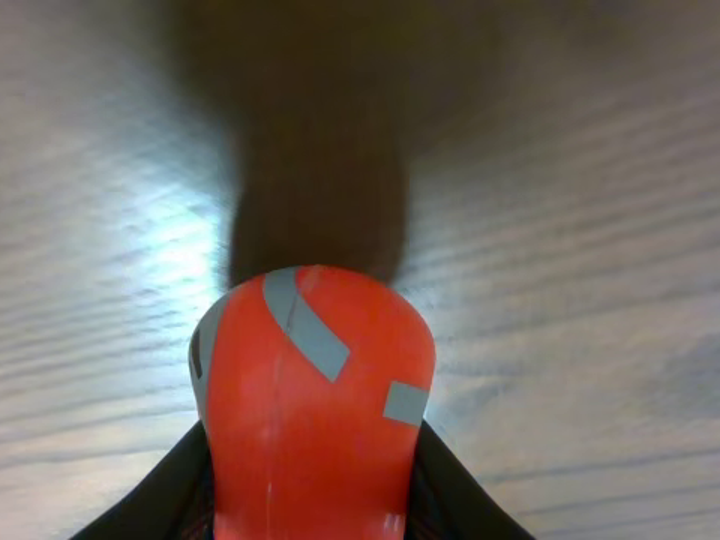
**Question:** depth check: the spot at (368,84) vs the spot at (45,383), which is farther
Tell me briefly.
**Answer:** The spot at (45,383).

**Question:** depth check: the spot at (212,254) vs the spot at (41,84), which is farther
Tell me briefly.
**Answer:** The spot at (212,254).

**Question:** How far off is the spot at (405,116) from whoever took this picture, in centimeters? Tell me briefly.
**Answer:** Roughly 10.4 cm from the viewpoint.

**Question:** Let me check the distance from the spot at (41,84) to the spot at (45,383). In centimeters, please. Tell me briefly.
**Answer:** That's roughly 8.5 cm.

